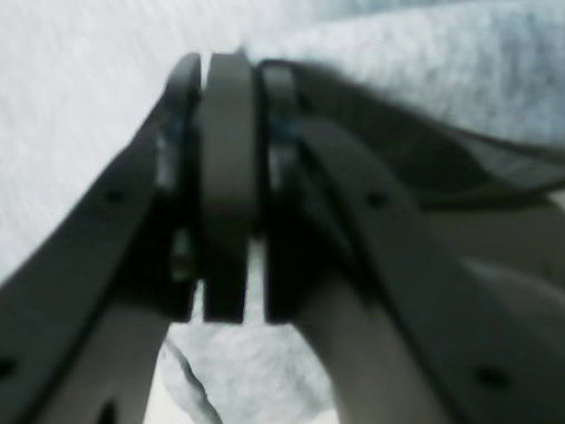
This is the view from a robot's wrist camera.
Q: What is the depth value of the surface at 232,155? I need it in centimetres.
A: 9.2 cm.
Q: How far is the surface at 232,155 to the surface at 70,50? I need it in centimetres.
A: 18.3 cm.
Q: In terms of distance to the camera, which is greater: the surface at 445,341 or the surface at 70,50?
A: The surface at 70,50.
